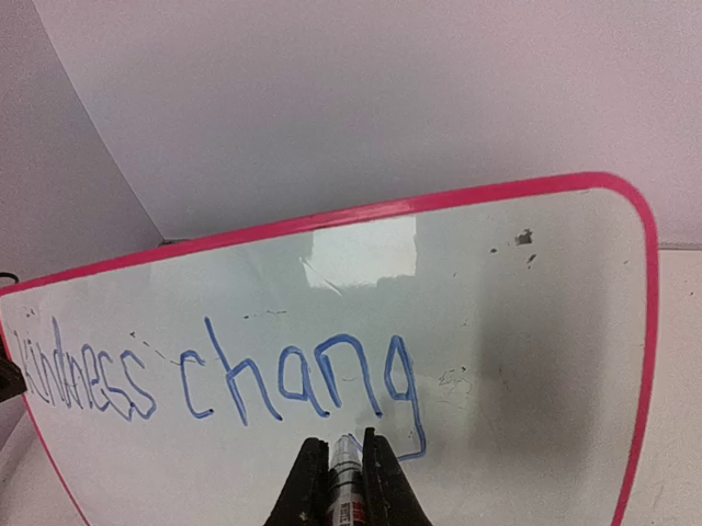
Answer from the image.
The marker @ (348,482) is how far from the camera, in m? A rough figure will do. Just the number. 0.07
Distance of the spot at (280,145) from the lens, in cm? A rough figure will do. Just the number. 55
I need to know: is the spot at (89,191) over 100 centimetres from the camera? No
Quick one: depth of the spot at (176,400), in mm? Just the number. 183
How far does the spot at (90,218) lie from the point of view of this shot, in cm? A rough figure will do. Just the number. 69
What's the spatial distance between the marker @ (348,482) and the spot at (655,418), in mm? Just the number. 345
